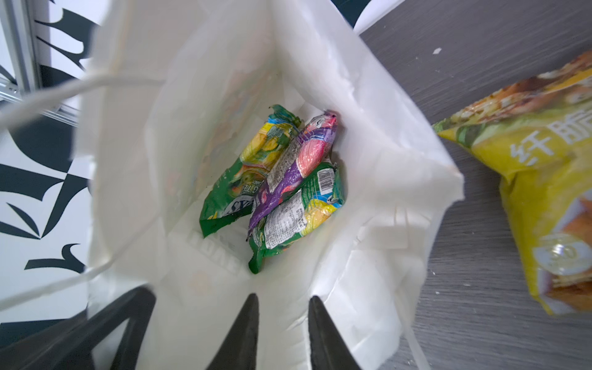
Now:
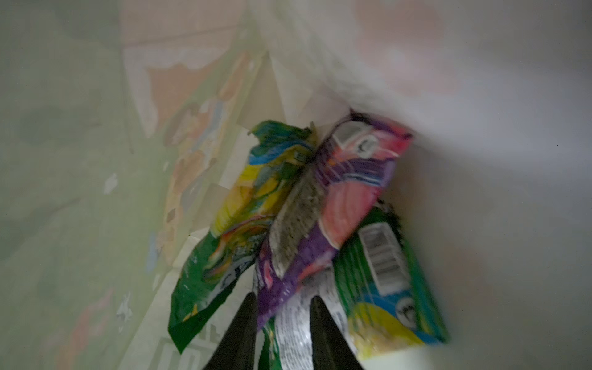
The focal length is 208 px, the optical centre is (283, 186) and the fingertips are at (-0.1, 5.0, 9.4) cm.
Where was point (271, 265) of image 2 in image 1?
[267, 190]
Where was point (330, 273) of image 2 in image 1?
[299, 193]
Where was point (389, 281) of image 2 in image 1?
[326, 188]
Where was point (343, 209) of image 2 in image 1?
[307, 152]
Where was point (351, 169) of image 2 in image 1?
[313, 133]
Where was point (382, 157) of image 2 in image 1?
[324, 126]
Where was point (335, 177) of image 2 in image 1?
[306, 138]
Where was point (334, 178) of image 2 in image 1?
[305, 139]
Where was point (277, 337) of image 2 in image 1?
[264, 232]
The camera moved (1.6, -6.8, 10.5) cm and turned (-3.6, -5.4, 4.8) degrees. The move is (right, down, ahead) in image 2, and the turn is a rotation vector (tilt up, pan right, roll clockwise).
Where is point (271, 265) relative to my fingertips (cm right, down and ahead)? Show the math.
Match in image 1: (267, 190)
Lens distortion: small
Without the rotation = (267, 190) rotated by (3.6, 5.4, -4.8) degrees = (286, 177)
Parallax in y = 177 − 265 = -88 px
Pixels from centre = 177 − 186 = -9 px
Depth = (focal length × move down − pixels from centre × move ahead) / parallax = (208 × (-6.8) − (-9) × 10.5) / (-88) = (-1414.4 − (-94.5)) / (-88) = -1319.9 / (-88) = 15.0 cm
Right of the camera ≈ -0.9 cm
Down from the camera ≈ 5.3 cm
From the fingertips = (right, down, depth) − fingertips = (-0.9, 5.3, 15.0) − (-0.1, 5.0, 9.4) = (-0.8, 0.3, 5.6) cm
Is that point where the fingertips would close? no
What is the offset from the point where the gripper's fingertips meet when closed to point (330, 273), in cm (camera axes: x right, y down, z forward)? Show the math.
Match in image 1: (299, 193)
Lens distortion: small
Without the rotation = (299, 193) rotated by (3.6, 5.4, -4.8) degrees = (319, 178)
Parallax in y = 178 − 273 = -95 px
Pixels from centre = 178 − 186 = -8 px
Depth = (focal length × move down − pixels from centre × move ahead) / parallax = (208 × (-6.8) − (-8) × 10.5) / (-95) = (-1414.4 − (-84)) / (-95) = -1330.4 / (-95) = 14.0 cm
Right of the camera ≈ 3.2 cm
Down from the camera ≈ 5.5 cm
From the fingertips = (right, down, depth) − fingertips = (3.2, 5.5, 14.0) − (-0.1, 5.0, 9.4) = (3.3, 0.5, 4.6) cm
Is that point where the fingertips would close? no
